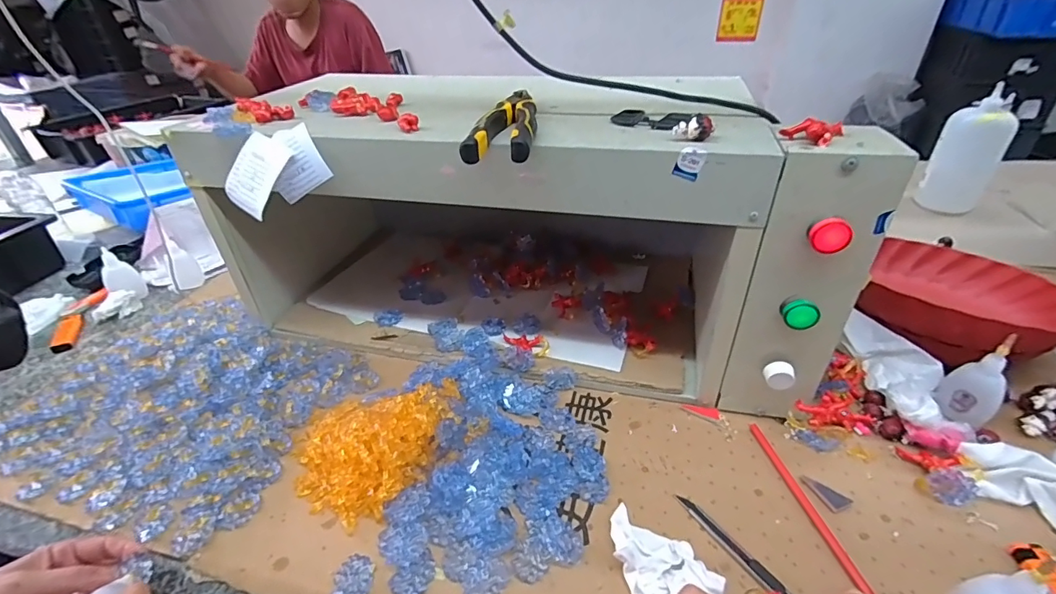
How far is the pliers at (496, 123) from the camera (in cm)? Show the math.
Edge pixels: (460, 144), (533, 144)
Physical span parallel to the image plane: about 6.3 cm
Apparent span = 533 - 460 = 73 px
Focal length: about 470 px
Distance from the camera = focal length * physical span / apparent span = 470 * 6.3 / 73 = 40.6 cm
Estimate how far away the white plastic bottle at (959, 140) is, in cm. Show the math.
Edge pixels: (1004, 81), (935, 212)
Physical span parallel to the image plane: about 26.6 cm
Apparent span = sqrt((1004 - 935)^2 + (212 - 81)^2) = 148 px
Distance from the camera = focal length * physical span / apparent span = 470 * 26.6 / 148 = 84.5 cm
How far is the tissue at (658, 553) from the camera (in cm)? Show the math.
Edge pixels: (609, 520), (725, 591)
Physical span parallel to the image plane: about 10.6 cm
Apparent span = sqrt((725 - 609)^2 + (591 - 520)^2) = 136 px
Distance from the camera = focal length * physical span / apparent span = 470 * 10.6 / 136 = 36.6 cm
